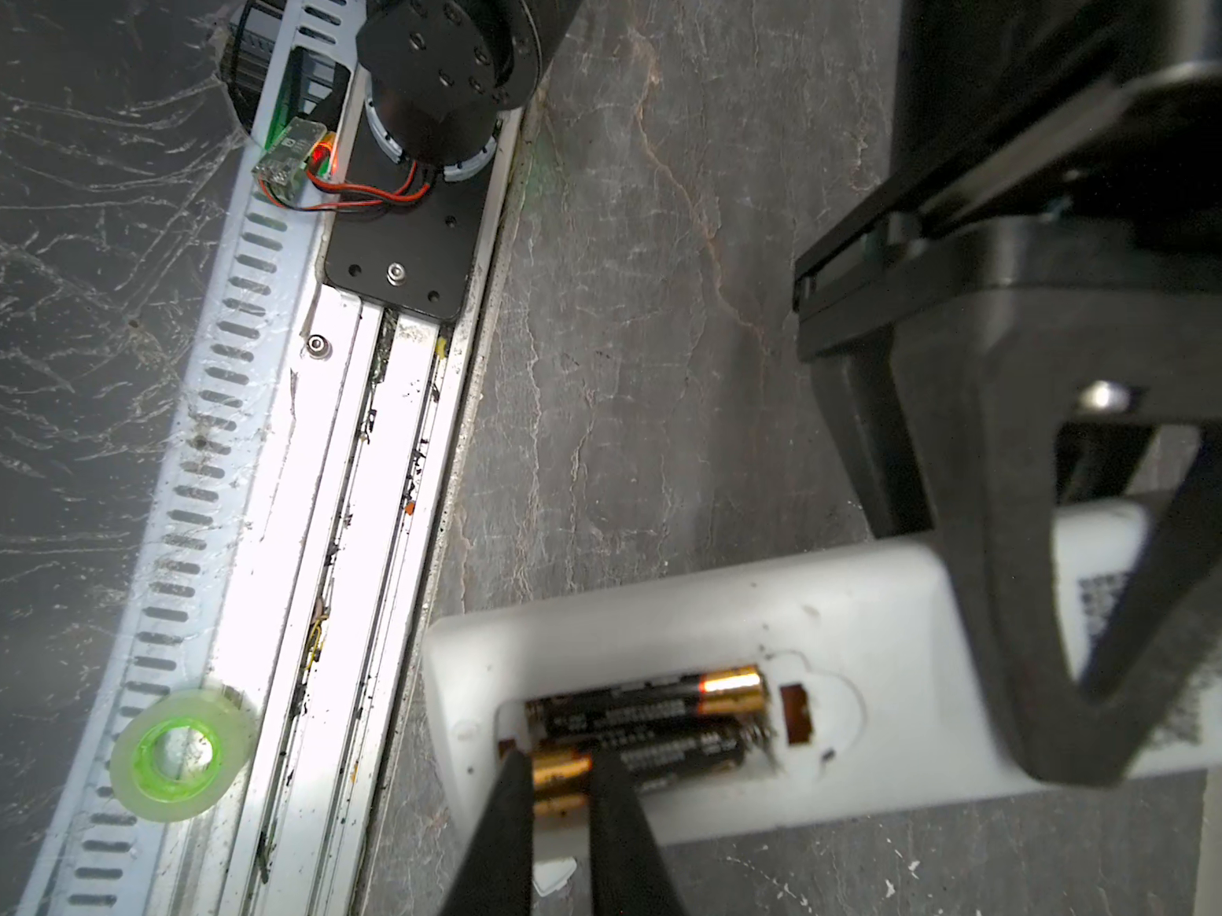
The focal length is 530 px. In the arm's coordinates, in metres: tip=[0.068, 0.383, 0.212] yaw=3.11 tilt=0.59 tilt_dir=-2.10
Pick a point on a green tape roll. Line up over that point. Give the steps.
Green tape roll: at (159, 797)
Spot straight below the gripper: (445, 590)
Offset right in the picture ~ -0.125 m
Offset up in the picture ~ -0.076 m
Picture right, in the arm's axes = (cos(yaw), sin(yaw)) = (cos(3.11), sin(3.11)) = (-1.000, 0.032)
Picture up, in the arm's axes = (-sin(yaw), cos(yaw)) = (-0.032, -1.000)
Move = offset right * picture right + offset up * picture up = -0.125 * (-1.000, 0.032) + (-0.076) * (-0.032, -1.000) = (0.127, 0.072) m
Goal = tip + move = (0.068, 0.383) + (0.127, 0.072) = (0.195, 0.455) m
Length of the move = sqrt(0.127**2 + 0.072**2) = 0.146 m
Lined up to begin with (within 0.02 m)? 0.146 >= 0.02, so no
